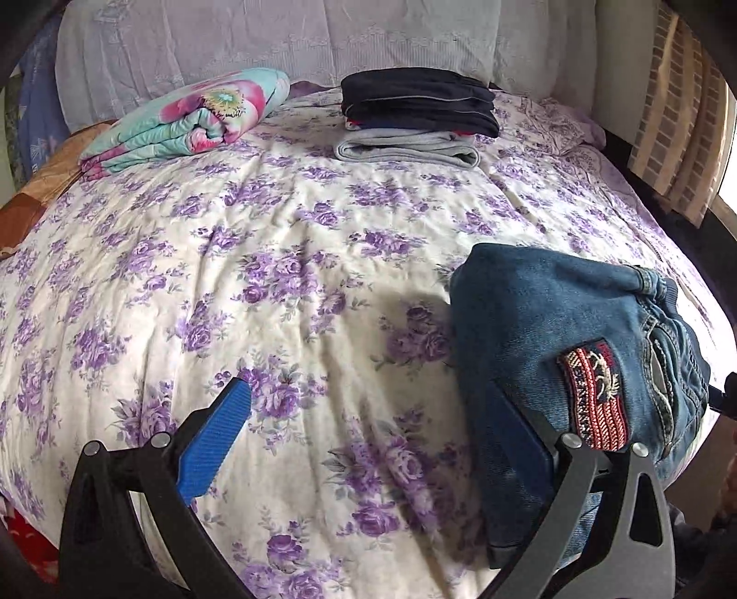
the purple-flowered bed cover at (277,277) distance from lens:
8.2 inches.
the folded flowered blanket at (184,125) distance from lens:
13.7 inches.
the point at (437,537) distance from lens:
3.8 inches.
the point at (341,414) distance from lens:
5.5 inches.
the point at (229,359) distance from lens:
6.2 inches.
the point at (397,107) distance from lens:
12.8 inches.
